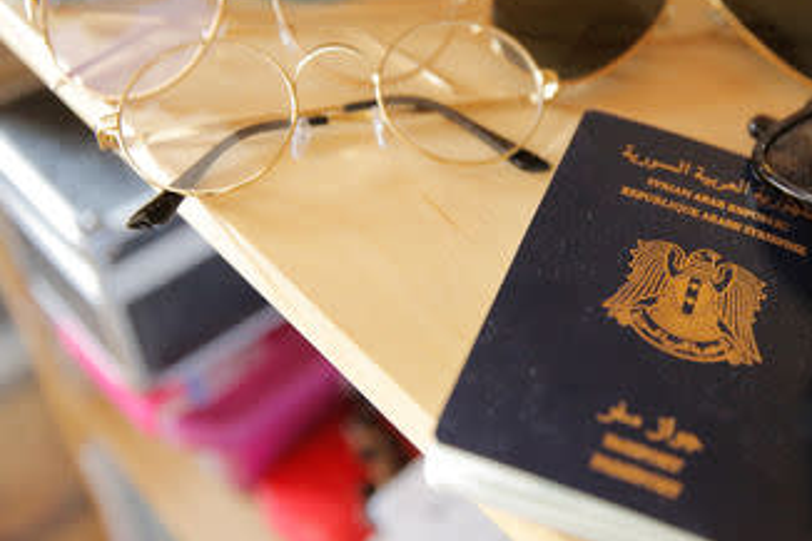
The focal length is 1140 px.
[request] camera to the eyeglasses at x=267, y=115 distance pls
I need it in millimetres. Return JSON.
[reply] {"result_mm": 349}
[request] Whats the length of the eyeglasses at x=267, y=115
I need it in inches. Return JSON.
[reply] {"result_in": 5.6}
